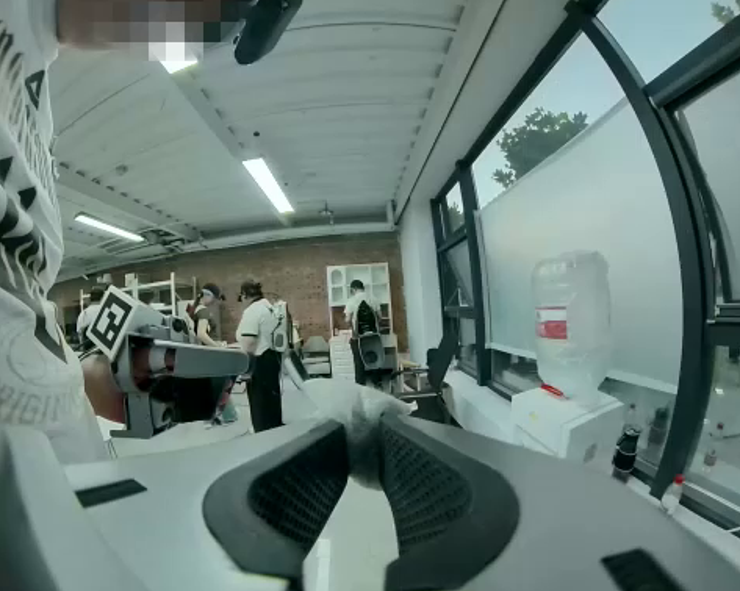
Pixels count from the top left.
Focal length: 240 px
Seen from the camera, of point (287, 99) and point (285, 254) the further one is point (285, 254).
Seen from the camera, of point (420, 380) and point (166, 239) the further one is point (166, 239).
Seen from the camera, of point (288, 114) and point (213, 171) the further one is point (213, 171).
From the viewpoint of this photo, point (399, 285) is 4.06 m away.
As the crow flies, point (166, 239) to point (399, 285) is 4.47 m.
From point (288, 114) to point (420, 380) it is 2.64 m.
